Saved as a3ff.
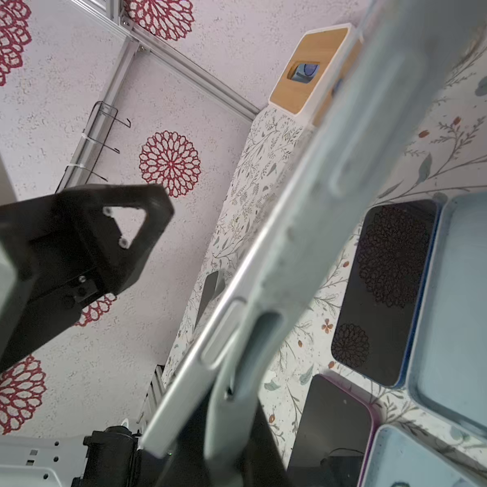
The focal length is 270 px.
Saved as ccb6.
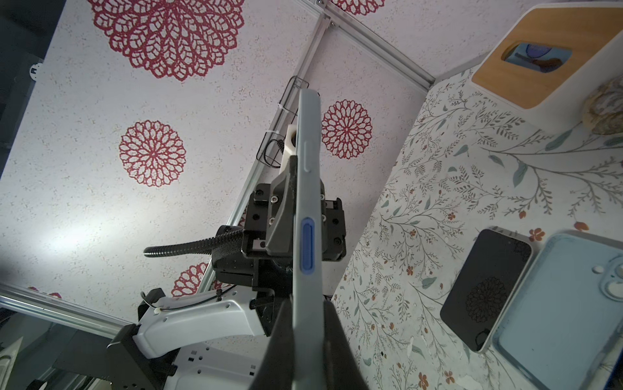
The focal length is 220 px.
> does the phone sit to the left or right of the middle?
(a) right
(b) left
(a) right
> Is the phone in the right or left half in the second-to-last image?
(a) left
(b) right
(b) right
